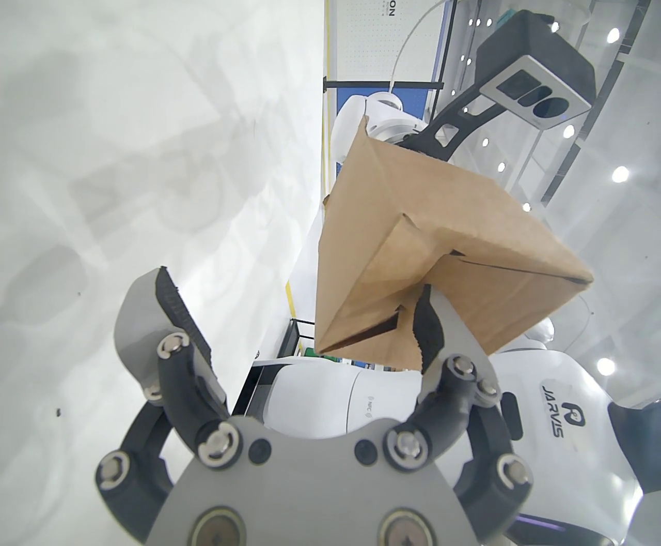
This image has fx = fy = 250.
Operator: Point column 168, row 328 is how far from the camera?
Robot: ~0.078 m
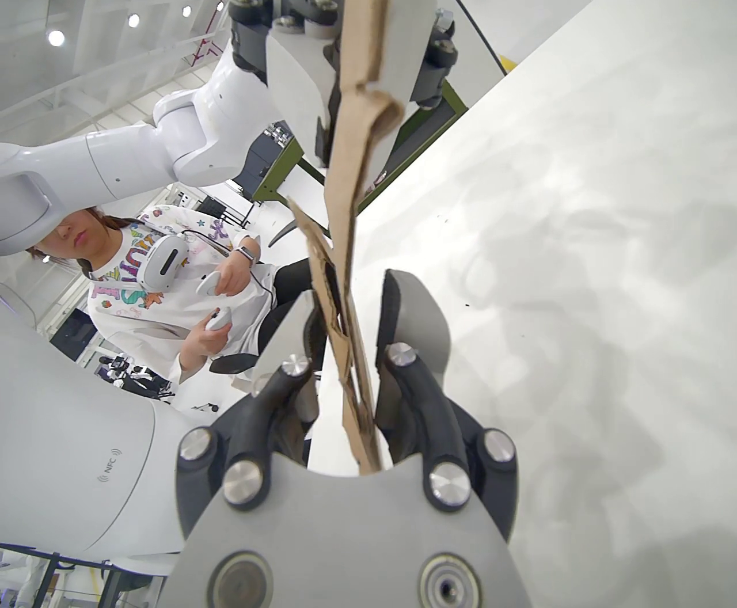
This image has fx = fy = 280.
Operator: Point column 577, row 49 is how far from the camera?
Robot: ~0.297 m
